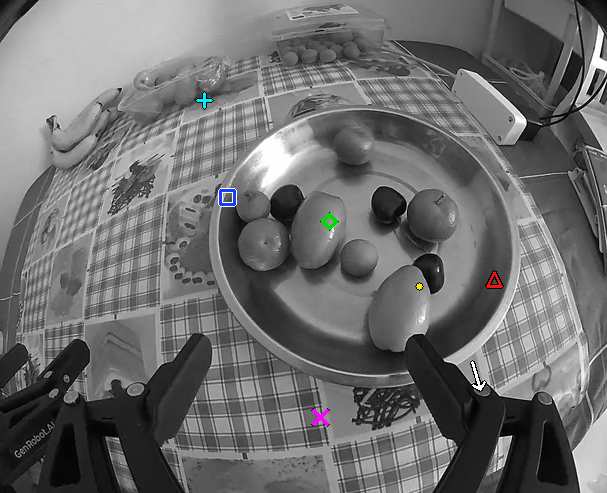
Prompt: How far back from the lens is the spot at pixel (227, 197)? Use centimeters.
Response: 18.8

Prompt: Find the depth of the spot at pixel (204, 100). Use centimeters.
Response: 31.3

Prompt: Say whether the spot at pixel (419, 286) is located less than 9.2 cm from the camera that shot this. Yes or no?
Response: no

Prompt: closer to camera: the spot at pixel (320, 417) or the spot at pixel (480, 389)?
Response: spot at pixel (480, 389)

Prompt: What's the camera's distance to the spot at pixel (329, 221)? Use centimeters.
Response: 16.5

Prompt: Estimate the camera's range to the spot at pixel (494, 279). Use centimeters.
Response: 14.3

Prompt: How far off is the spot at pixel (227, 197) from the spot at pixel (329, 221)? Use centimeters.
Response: 8.2

